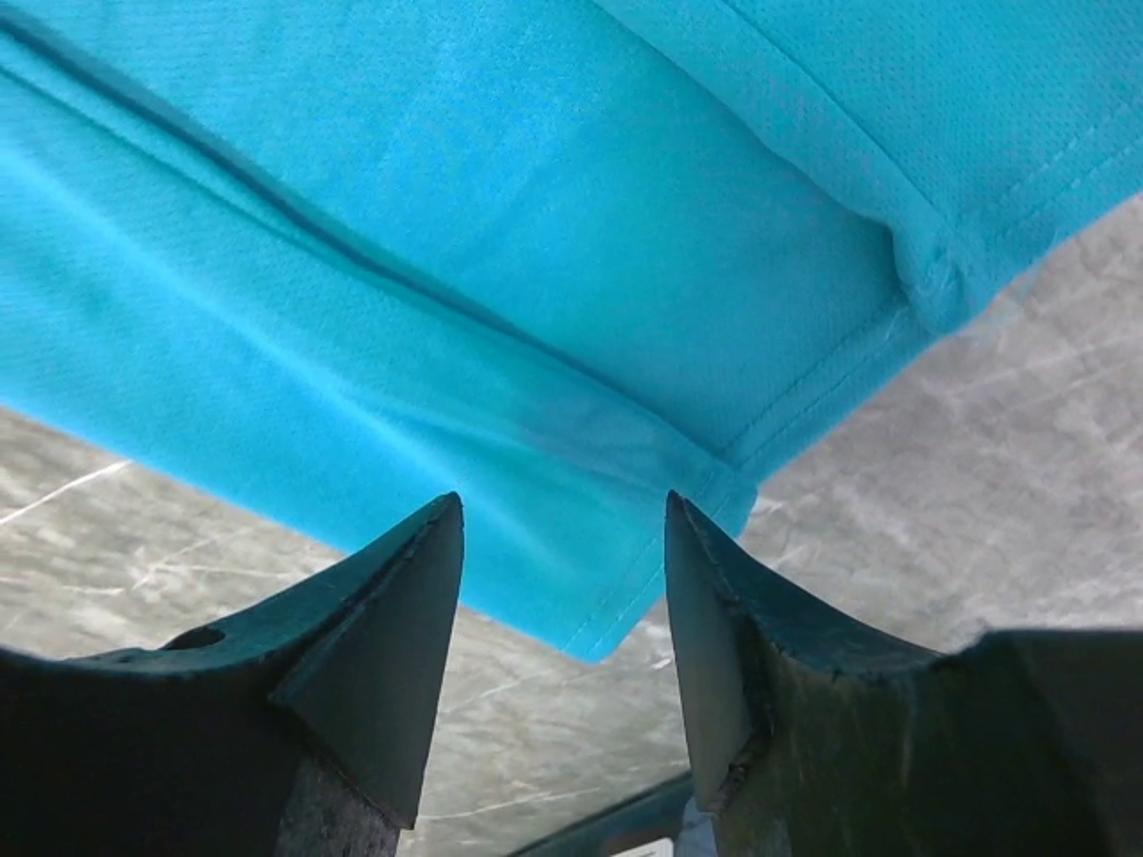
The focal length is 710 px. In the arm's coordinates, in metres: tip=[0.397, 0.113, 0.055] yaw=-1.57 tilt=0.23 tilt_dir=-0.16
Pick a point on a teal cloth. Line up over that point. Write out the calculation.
Teal cloth: at (561, 263)
Spot straight below the gripper: (560, 421)
Offset right in the image ≈ 0.001 m
Offset up in the image ≈ 0.039 m
Image right, in the arm's axes = (cos(yaw), sin(yaw)) = (cos(-1.57), sin(-1.57)) = (0.001, -1.000)
Image up, in the arm's axes = (-sin(yaw), cos(yaw)) = (1.000, 0.001)
Move = offset right · image right + offset up · image up = 0.001 · (0.001, -1.000) + 0.039 · (1.000, 0.001) = (0.039, -0.001) m
Target = tip + move = (0.397, 0.113) + (0.039, -0.001) = (0.436, 0.112) m
Distance to move = √(0.039² + (-0.001)²) = 0.039 m
Lined up before the move (within 0.02 m)? 0.039 ≥ 0.02, so no
